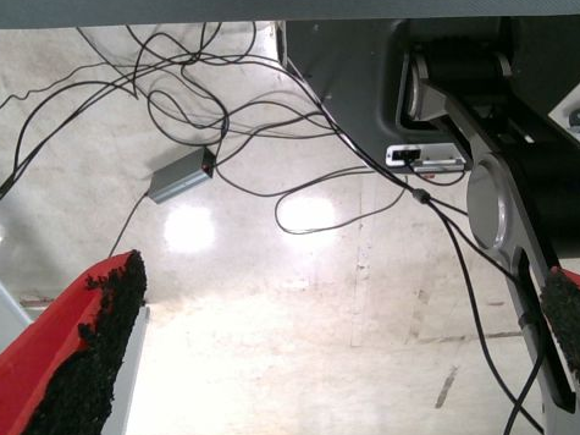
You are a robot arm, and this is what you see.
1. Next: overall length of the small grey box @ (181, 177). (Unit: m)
roughly 0.229 m
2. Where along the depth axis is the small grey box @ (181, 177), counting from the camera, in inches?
roughly 53.3 in
